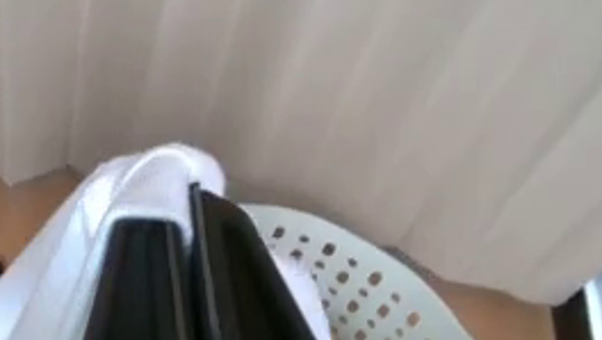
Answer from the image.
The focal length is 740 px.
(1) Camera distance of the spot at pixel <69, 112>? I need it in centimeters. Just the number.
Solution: 118.4
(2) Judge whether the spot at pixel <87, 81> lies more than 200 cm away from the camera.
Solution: No.
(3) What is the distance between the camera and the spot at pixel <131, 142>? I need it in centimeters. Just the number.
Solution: 113.5
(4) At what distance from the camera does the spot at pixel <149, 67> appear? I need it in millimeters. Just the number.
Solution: 1024
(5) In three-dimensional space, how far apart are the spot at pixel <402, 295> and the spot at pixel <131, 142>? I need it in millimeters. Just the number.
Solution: 460
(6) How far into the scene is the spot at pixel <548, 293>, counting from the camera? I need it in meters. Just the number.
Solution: 1.367
